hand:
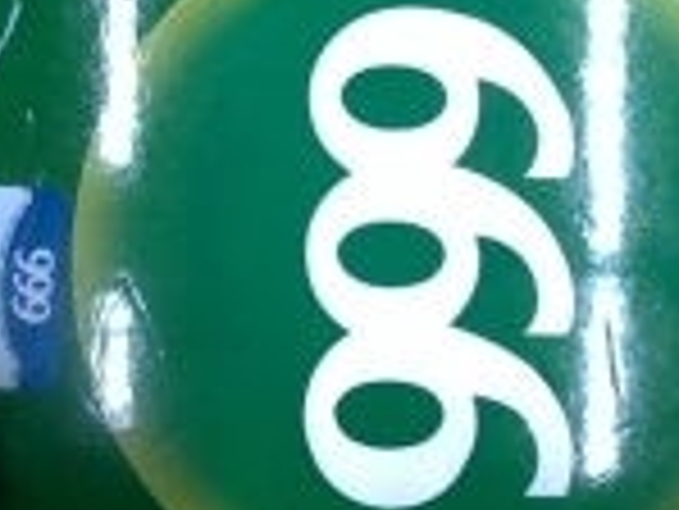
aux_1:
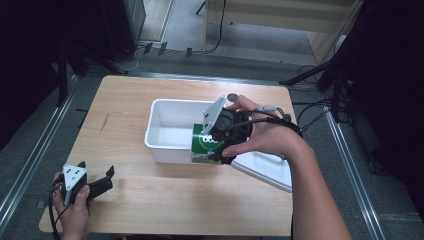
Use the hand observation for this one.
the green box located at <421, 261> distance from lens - 0.077 m
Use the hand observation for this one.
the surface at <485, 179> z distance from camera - 0.078 m
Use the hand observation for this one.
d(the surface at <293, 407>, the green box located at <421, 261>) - 0.015 m
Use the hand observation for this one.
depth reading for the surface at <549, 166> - 0.078 m
